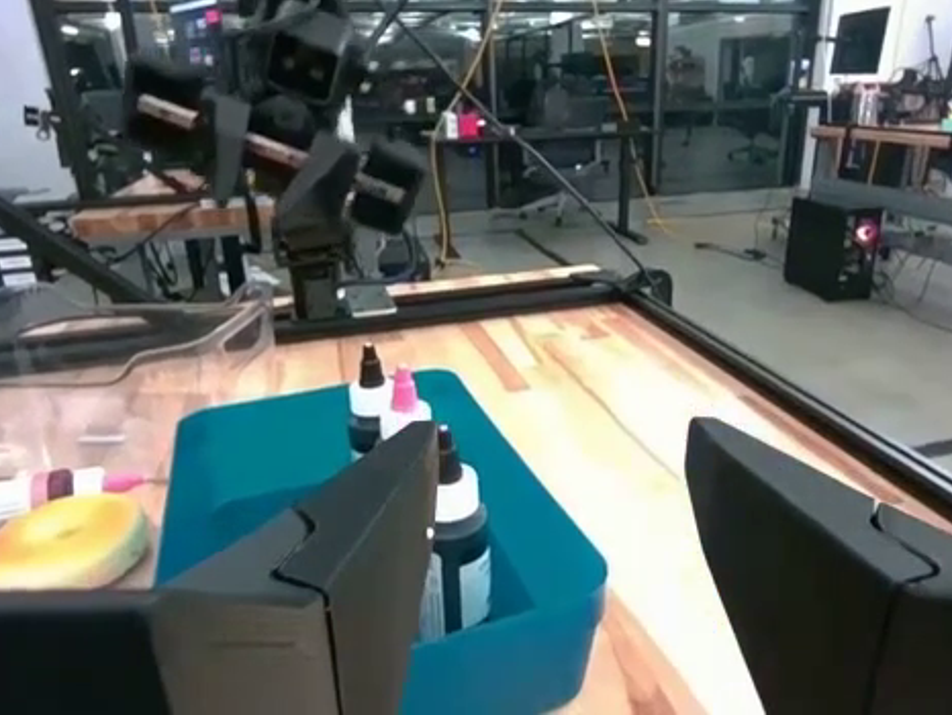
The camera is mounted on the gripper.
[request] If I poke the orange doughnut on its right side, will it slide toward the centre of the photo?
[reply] no
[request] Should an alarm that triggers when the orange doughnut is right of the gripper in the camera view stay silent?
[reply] yes
